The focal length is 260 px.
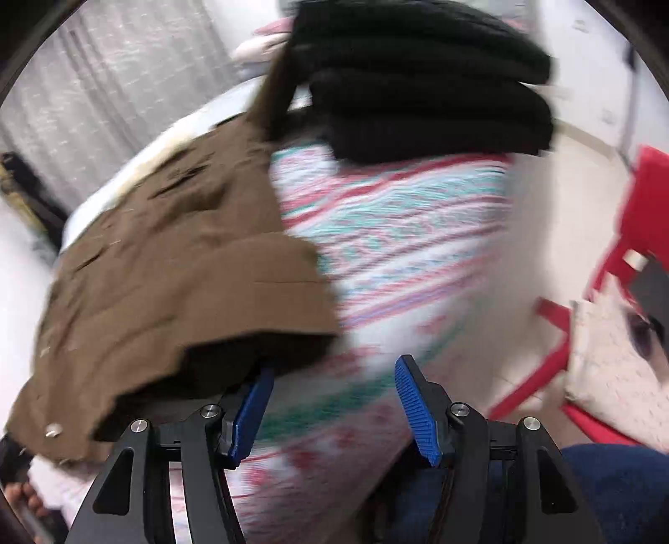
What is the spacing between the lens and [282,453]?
4.71 inches

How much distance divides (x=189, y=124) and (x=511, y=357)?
3.798 feet

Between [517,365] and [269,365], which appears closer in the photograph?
[269,365]

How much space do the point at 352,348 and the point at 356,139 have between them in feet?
0.648

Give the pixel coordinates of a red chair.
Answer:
(643, 201)

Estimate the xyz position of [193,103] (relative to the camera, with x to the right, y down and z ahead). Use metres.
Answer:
(-1.353, -1.822, 1.674)

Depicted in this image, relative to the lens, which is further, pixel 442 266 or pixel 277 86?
pixel 277 86

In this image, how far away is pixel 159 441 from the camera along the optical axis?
0.186ft

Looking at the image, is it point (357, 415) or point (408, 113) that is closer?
point (357, 415)

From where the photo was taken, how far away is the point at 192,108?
1693 mm

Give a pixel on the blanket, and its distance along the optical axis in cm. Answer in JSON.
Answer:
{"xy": [409, 234], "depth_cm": 17.5}

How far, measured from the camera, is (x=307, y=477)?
115mm

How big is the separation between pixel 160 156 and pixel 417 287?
0.571 meters

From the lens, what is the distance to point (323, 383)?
133 mm

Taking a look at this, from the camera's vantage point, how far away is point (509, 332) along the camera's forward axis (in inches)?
19.09

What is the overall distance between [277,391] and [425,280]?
111mm

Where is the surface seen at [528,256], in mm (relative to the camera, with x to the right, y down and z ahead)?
(535, -106, 569)

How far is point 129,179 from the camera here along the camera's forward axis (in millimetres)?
405

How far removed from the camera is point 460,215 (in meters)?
0.183
